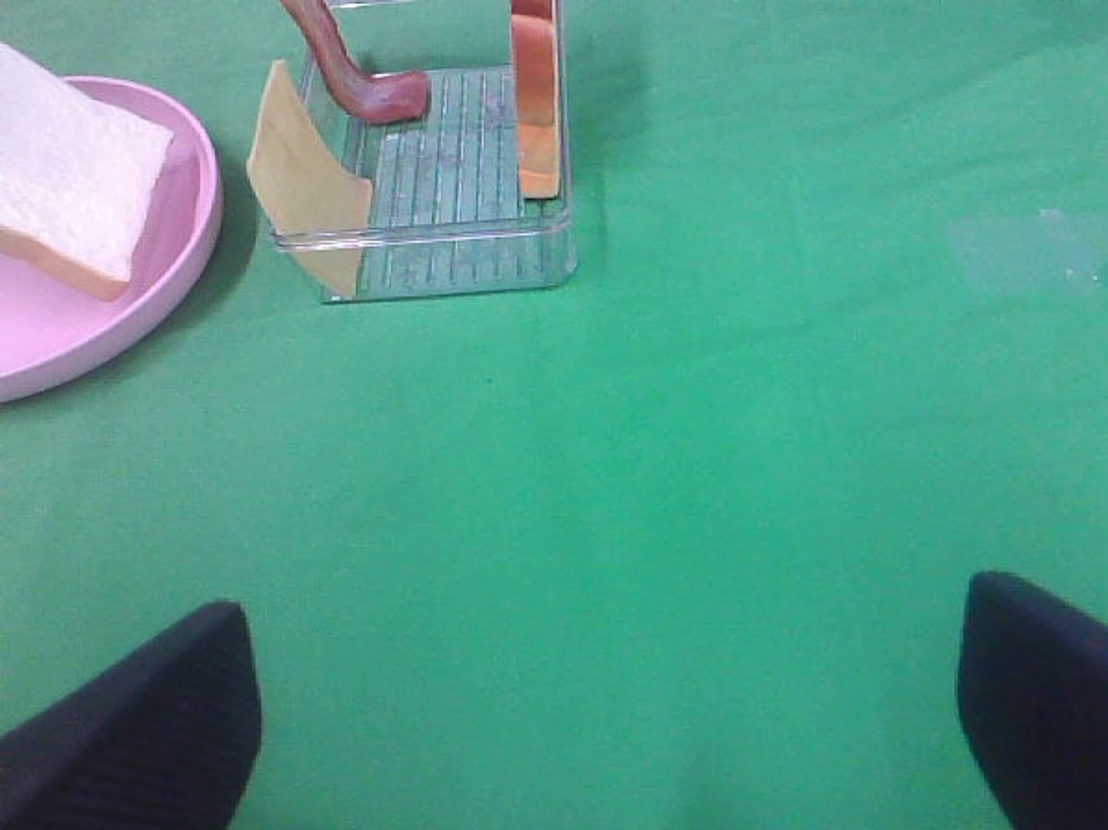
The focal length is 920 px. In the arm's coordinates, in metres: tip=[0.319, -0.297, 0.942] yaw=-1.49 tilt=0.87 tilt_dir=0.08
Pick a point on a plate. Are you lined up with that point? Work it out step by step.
Plate: pixel (60, 332)
Going straight down, the gripper lands at: (579, 817)
Error right in the picture ~ -0.240 m
Error up in the picture ~ 0.211 m
Picture right, in the arm's axes = (cos(yaw), sin(yaw)) = (cos(-1.49), sin(-1.49)) = (0.081, -0.997)
Picture up, in the arm's axes = (-sin(yaw), cos(yaw)) = (0.997, 0.081)
Move = error right * picture right + error up * picture up = -0.240 * (0.081, -0.997) + 0.211 * (0.997, 0.081) = (0.191, 0.256) m
Goal = tip + move = (0.319, -0.297) + (0.191, 0.256) = (0.510, -0.041) m
Distance to move = sqrt(0.191**2 + 0.256**2) = 0.319 m
Lined up (within 0.02 m)? 0.319 >= 0.02, so no
